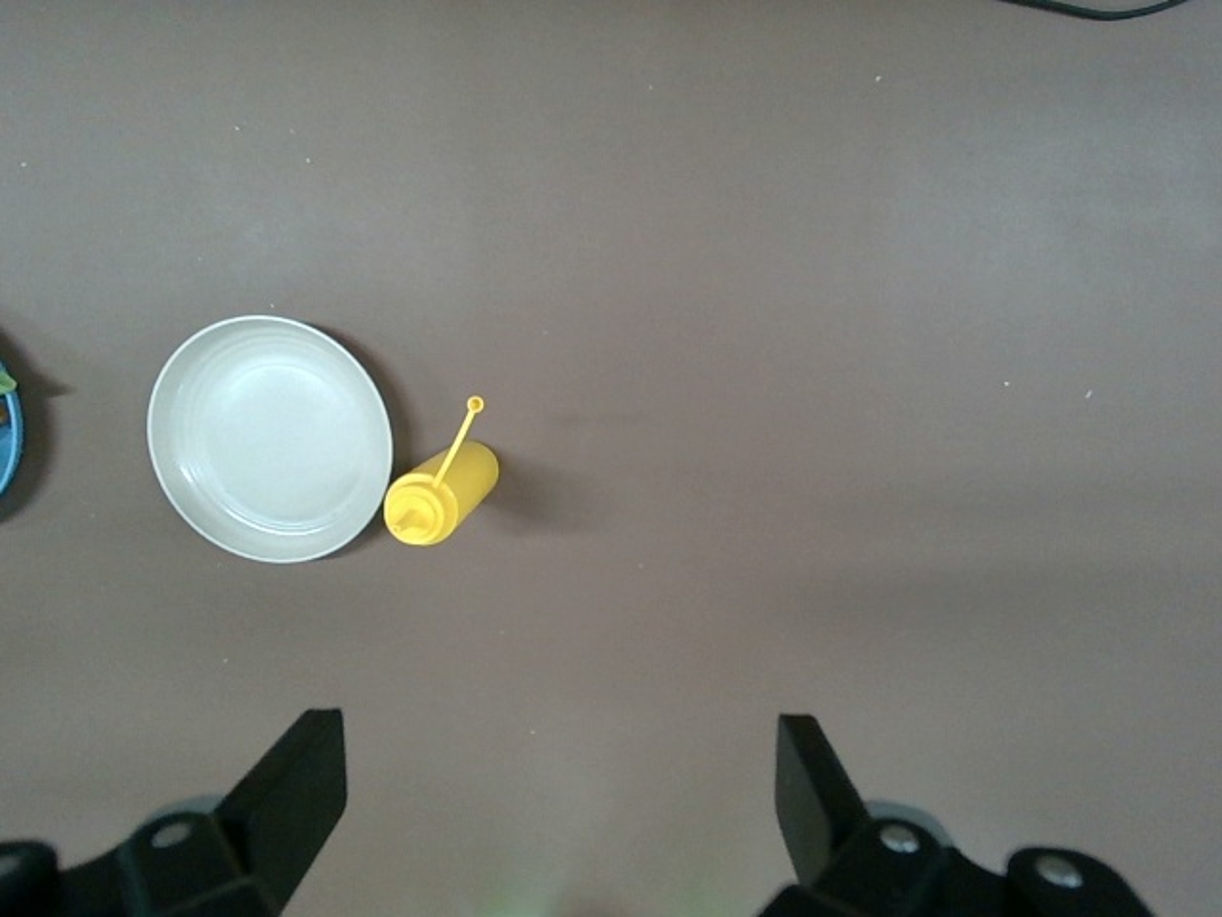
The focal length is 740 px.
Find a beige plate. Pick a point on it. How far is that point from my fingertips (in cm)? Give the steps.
Where the fingertips would meet: pixel (567, 730), depth ≈ 16.4 cm
Beige plate: pixel (272, 440), depth ≈ 60.4 cm
Forward = object depth - fingertip depth = 60.4 - 16.4 = 44.0 cm
Right of the fingertips ≈ -27.1 cm
Down from the fingertips ≈ -7.7 cm
Distance = √(forward² + right² + down²) = √(44.0² + (-27.1)² + (-7.7)²) = 52.2 cm
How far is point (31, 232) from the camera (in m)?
0.58
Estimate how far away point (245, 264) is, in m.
0.58
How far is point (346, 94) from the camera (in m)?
0.56
